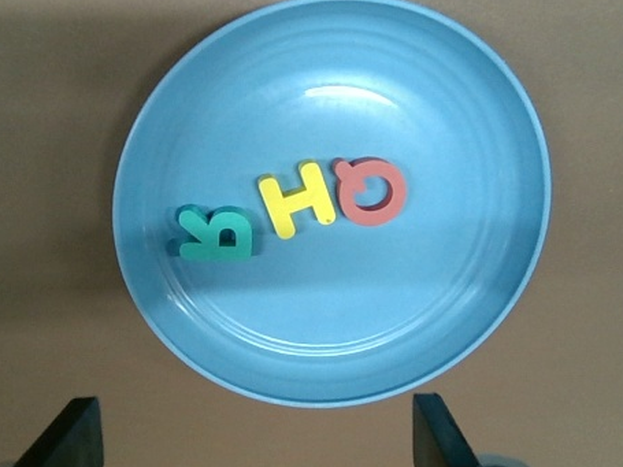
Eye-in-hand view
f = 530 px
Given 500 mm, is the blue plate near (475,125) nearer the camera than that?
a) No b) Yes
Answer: b) Yes
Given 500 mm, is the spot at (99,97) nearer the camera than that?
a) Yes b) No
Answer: a) Yes
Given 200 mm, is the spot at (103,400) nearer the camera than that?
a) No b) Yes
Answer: a) No
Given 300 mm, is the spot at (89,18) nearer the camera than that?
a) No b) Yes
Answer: b) Yes
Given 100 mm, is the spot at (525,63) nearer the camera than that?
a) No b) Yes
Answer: a) No
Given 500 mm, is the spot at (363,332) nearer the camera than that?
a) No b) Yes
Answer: b) Yes
